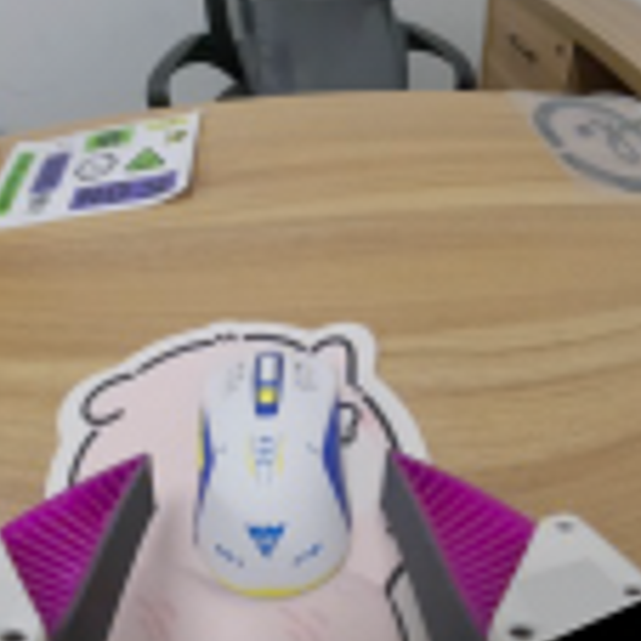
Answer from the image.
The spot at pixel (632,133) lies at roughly 43.3 centimetres from the camera.
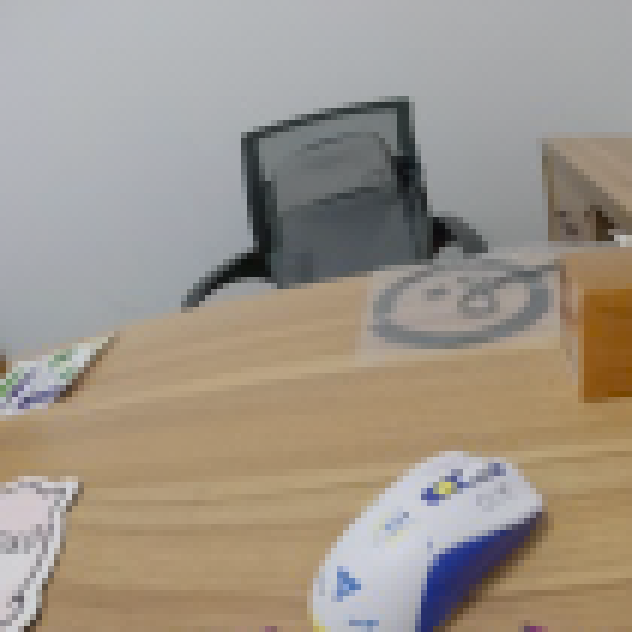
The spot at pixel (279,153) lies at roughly 125.2 centimetres from the camera.
